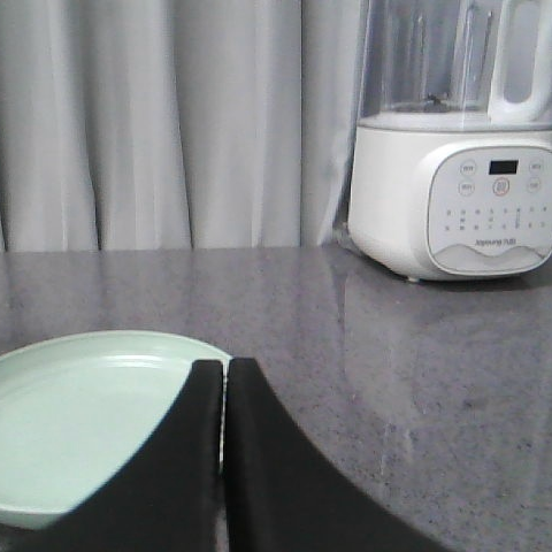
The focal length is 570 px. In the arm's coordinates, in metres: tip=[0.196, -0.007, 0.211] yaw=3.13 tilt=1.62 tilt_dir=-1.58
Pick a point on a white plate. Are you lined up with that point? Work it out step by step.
White plate: pixel (31, 431)
Where the gripper would land, going straight down: below the picture
Offset right in the picture ≈ -0.116 m
Offset up in the picture ≈ 0.196 m
Picture right, in the arm's axes = (cos(yaw), sin(yaw)) = (cos(3.13), sin(3.13)) = (-1.000, 0.012)
Picture up, in the arm's axes = (-sin(yaw), cos(yaw)) = (-0.012, -1.000)
Move = offset right × picture right + offset up × picture up = -0.116 × (-1.000, 0.012) + 0.196 × (-0.012, -1.000) = (0.114, -0.197) m
Goal = tip + move = (0.196, -0.007) + (0.114, -0.197) = (0.310, -0.204) m
Distance to move = √(0.114² + (-0.197)²) = 0.228 m
Lined up (within 0.02 m)? 0.228 ≥ 0.02, so no
